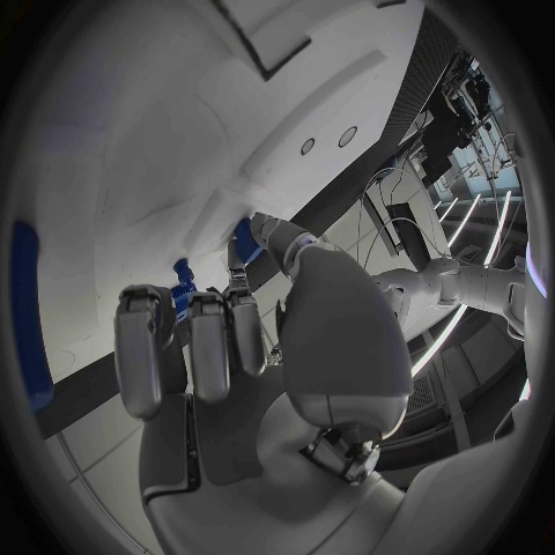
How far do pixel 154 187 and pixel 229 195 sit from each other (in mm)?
52

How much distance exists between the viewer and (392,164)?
1.292 feet

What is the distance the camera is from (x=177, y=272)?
0.125 meters

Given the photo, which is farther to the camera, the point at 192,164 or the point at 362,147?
the point at 362,147

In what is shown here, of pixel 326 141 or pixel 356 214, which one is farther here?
pixel 356 214

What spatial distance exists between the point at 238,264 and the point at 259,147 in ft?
0.270

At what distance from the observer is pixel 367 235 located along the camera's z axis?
122.3 cm

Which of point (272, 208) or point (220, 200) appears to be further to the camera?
point (272, 208)

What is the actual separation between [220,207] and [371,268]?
1.466m

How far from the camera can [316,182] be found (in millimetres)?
167

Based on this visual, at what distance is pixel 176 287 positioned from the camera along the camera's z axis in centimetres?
15.2

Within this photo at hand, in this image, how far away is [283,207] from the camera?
0.574 feet

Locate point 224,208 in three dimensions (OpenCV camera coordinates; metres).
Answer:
(-0.034, -0.040, 0.105)

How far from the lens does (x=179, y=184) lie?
0.217 ft

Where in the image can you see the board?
(138,140)

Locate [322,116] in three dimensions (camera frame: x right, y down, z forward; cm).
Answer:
(3.1, -8.2, 7.6)

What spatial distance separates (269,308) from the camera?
1.571 meters

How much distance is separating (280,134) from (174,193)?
0.066 meters
